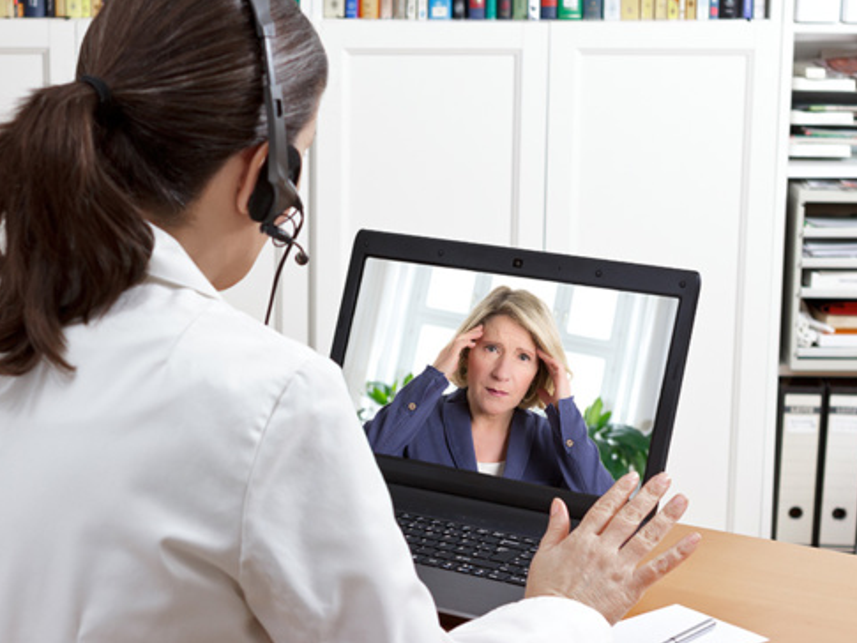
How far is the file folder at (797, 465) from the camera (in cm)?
283.8
